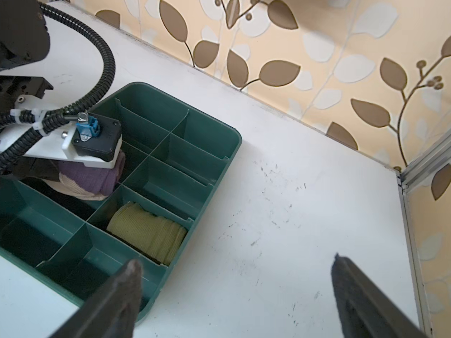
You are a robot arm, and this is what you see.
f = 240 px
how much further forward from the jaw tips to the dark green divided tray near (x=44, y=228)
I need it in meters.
0.179
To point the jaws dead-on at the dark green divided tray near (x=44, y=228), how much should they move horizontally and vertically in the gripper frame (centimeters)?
left: 25.9 and down: 16.4
